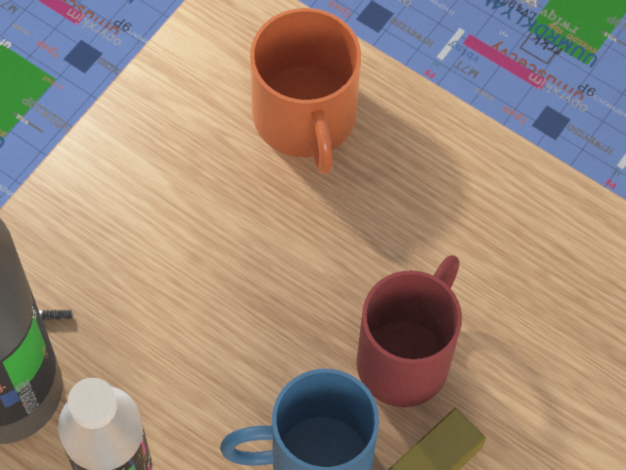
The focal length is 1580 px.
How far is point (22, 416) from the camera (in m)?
1.124
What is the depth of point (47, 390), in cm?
113.0
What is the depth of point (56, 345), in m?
1.194
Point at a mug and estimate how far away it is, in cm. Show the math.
Position in the image: (305, 71)
Opposite edges: (305, 8), (305, 157)
Apparent span = 157 - 8 = 149 px
Actual span ≈ 11.9 cm
Depth = focal length * actual span / apparent span = 1580 * 11.9 / 149 = 126.2 cm
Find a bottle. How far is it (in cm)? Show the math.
Position in the image: (103, 429)
Opposite edges: (59, 423), (142, 423)
Apparent span = 142 - 59 = 83 px
Actual span ≈ 5.5 cm
Depth = focal length * actual span / apparent span = 1580 * 5.5 / 83 = 104.7 cm
